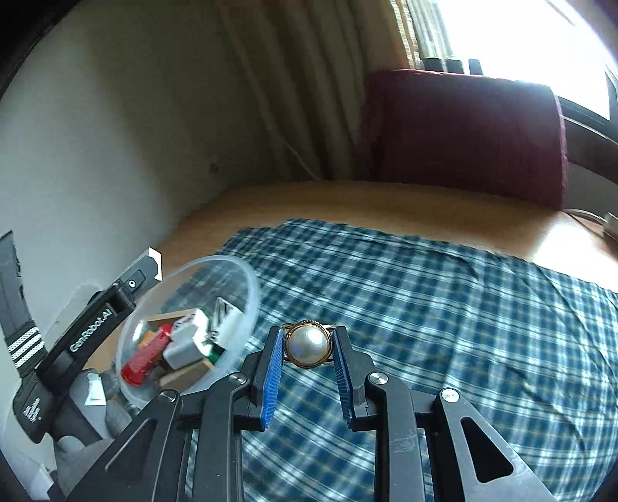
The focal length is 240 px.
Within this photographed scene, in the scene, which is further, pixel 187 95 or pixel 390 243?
pixel 187 95

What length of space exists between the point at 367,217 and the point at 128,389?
1.312ft

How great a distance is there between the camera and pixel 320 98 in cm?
50.5

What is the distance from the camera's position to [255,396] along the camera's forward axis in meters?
0.067

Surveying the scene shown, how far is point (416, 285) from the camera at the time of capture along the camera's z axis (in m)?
0.233

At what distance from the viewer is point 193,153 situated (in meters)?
0.559

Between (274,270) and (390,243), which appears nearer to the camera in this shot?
(390,243)

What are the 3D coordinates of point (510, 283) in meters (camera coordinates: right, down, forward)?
(0.218, 0.012, 0.191)

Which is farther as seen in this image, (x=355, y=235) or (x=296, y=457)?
(x=355, y=235)

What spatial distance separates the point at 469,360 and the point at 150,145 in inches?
29.50

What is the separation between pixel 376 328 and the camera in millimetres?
211

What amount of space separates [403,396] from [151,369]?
0.268 metres

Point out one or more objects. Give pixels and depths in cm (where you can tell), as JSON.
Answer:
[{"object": "gold-rimmed pearl ring", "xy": [308, 345]}, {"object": "blue plaid cloth", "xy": [444, 309], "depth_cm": 20.0}]

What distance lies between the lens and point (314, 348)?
0.104 m

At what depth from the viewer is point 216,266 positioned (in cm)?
32.6

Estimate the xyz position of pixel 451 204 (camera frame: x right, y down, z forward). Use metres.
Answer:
(0.231, -0.112, 0.330)

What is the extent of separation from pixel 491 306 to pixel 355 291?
0.483 feet

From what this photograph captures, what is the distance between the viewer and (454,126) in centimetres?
33.1
